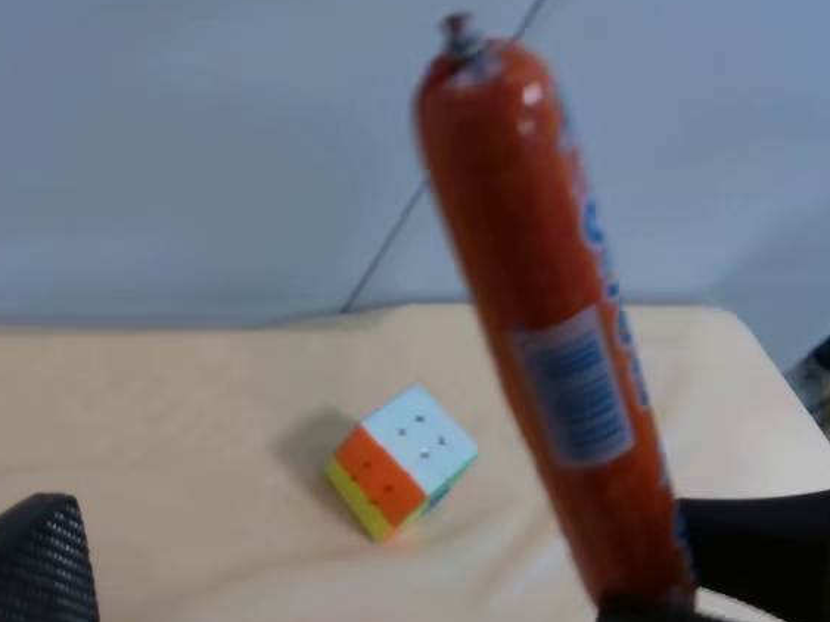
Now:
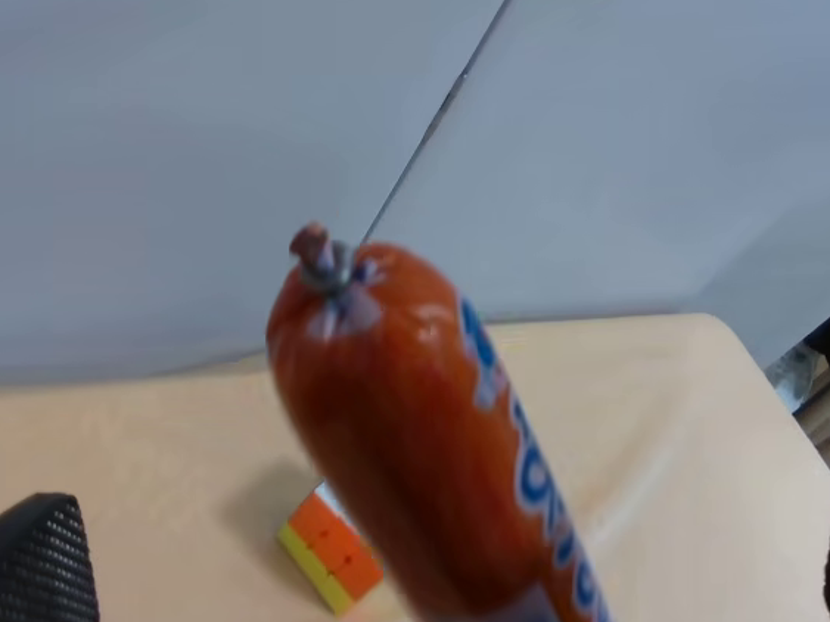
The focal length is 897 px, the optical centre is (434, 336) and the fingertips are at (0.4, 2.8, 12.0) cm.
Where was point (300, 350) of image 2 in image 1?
[442, 105]
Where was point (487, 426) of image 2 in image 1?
[565, 165]
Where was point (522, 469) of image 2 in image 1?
[585, 214]
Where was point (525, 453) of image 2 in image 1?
[587, 203]
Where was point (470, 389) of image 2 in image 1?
[555, 134]
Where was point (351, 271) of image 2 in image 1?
[481, 47]
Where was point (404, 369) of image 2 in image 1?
[514, 108]
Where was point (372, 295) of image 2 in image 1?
[495, 60]
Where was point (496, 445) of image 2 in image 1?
[569, 182]
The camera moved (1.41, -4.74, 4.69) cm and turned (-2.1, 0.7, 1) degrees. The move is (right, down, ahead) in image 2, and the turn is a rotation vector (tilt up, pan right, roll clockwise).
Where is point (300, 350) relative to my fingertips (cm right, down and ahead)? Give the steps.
In image 1: (442, 105)
Lens distortion: small
Corrected for the turn = (442, 105) rotated by (2.1, -0.7, -1) degrees = (427, 70)
Shift in y = 70 − 350 = -280 px
Pixels from centre = 70 − 336 = -266 px
Depth = (focal length × move down − pixels from centre × move ahead) ÷ shift = (897 × (-4.74) − (-266) × 4.69) ÷ (-280) = (-4251.78 − (-1247.54)) ÷ (-280) = -3004.24 ÷ (-280) = 10.7 cm
Right of the camera = (x − centre x) × depth ÷ focal length = (300 − 434) × 10.7 ÷ 897 = -1.6 cm
Down from the camera = (y − centre y) × depth ÷ focal length = (350 − 336) × 10.7 ÷ 897 = 0.2 cm
Offset = (right, down, depth) − fingertips = (-1.6, 0.2, 10.7) − (0.4, 2.8, 12.0) = (-2.0, -2.6, -1.3) cm
Between the fingers? no
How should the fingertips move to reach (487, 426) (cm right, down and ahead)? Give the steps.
In image 1: (565, 165)
Lens distortion: small
Corrected for the turn = (565, 165) rotated by (2.1, -0.7, -1) degrees = (551, 129)
Shift in y = 129 − 426 = -297 px
Pixels from centre = 129 − 336 = -207 px
Depth = (focal length × move down − pixels from centre × move ahead) ÷ shift = (897 × (-4.74) − (-207) × 4.69) ÷ (-297) = (-4251.78 − (-970.83)) ÷ (-297) = -3280.95 ÷ (-297) = 11.0 cm
Right of the camera = (x − centre x) × depth ÷ focal length = (487 − 434) × 11.0 ÷ 897 = 0.6 cm
Down from the camera = (y − centre y) × depth ÷ focal length = (426 − 336) × 11.0 ÷ 897 = 1.1 cm
Offset = (right, down, depth) − fingertips = (0.6, 1.1, 11.0) − (0.4, 2.8, 12.0) = (0.2, -1.7, -1.0) cm
Between the fingers? no
